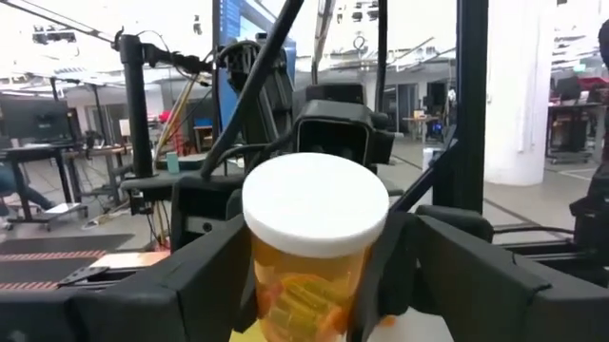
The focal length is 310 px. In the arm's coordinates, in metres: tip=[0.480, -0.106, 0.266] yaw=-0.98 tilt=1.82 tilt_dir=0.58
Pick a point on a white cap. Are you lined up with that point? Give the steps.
White cap: pixel (316, 198)
Spot straight below the gripper: (335, 227)
Offset right in the image ~ -0.007 m
Offset up in the image ~ -0.018 m (as if seen from straight overhead; perspective puts the point's pixel above the landing spot)
Image right, in the arm's axes = (cos(yaw), sin(yaw)) = (cos(-0.98), sin(-0.98)) = (0.557, -0.830)
Image up, in the arm's axes = (-sin(yaw), cos(yaw)) = (0.830, 0.557)
Move = offset right * image right + offset up * image up = -0.007 * (0.557, -0.830) + (-0.018) * (0.830, 0.557) = (-0.019, -0.004) m
Target = tip + move = (0.480, -0.106) + (-0.019, -0.004) = (0.461, -0.110) m
Distance to move = sqrt((-0.019)**2 + (-0.004)**2) = 0.019 m
Lined up (within 0.02 m)? 0.019 < 0.02, so yes
